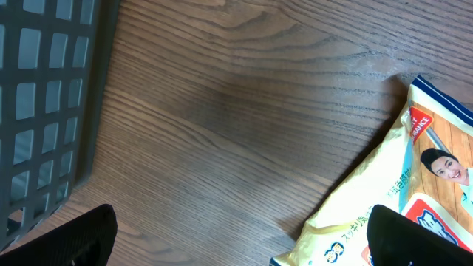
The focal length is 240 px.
In the photo, does the snack bag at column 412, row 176 appear to the left of the hand? no
Would the hand remain short of the snack bag following a 3 centimetres forward move along its axis? yes
